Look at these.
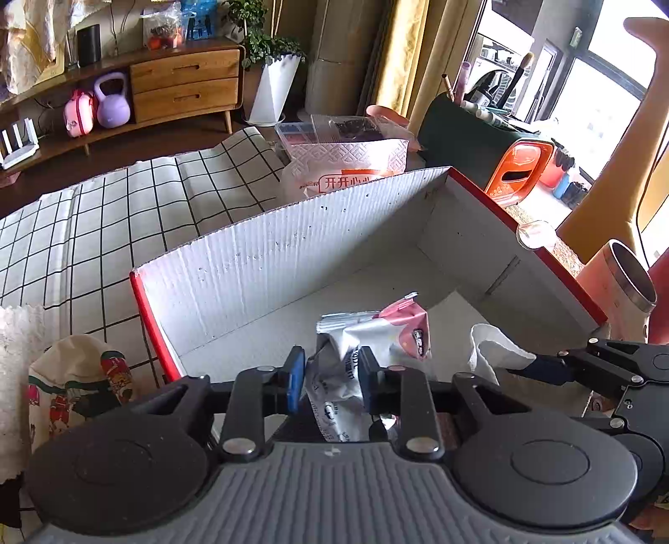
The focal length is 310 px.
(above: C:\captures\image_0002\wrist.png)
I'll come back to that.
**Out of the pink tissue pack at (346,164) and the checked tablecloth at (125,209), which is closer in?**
the pink tissue pack

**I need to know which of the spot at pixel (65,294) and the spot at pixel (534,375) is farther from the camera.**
the spot at pixel (65,294)

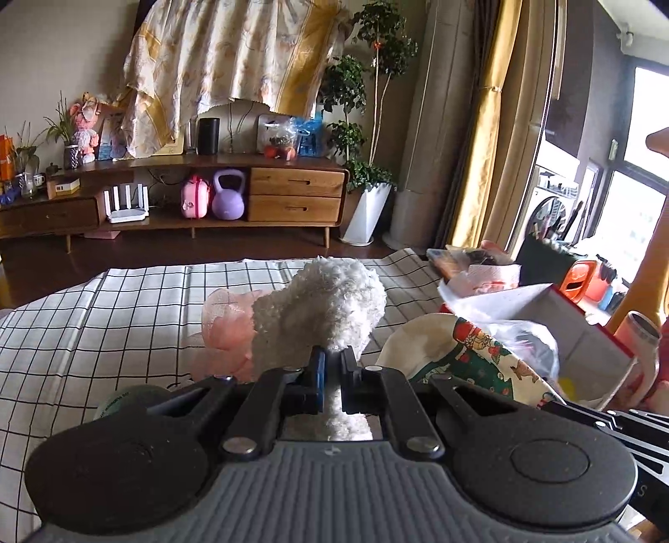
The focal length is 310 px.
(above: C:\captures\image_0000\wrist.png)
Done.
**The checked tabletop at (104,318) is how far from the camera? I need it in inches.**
14.3 inches

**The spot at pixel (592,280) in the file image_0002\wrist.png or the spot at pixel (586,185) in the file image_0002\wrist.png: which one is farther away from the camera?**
the spot at pixel (586,185) in the file image_0002\wrist.png

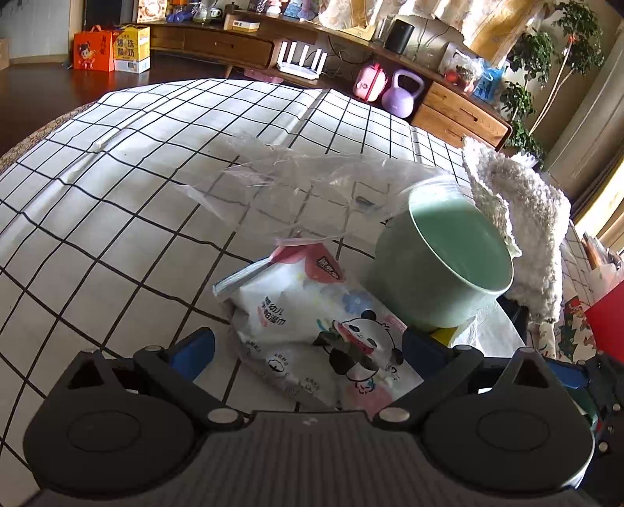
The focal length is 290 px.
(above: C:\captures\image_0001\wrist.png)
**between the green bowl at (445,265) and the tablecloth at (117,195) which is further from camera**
the tablecloth

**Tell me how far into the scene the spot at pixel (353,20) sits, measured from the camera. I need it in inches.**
46.4 inches

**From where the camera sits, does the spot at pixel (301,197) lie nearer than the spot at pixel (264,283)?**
no

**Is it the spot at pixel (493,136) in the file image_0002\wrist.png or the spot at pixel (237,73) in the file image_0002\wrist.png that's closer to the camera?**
the spot at pixel (493,136) in the file image_0002\wrist.png

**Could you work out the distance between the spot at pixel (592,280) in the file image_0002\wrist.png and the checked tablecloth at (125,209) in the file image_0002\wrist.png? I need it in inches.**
19.9 inches

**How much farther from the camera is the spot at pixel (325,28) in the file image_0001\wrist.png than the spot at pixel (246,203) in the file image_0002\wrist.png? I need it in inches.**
34.6 inches

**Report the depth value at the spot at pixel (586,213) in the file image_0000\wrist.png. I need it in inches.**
79.5 inches

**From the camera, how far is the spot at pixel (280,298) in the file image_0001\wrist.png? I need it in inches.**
6.2 inches

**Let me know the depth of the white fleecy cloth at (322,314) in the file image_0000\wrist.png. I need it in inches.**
6.0 inches

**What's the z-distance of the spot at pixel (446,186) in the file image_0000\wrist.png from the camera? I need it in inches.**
65.3 inches

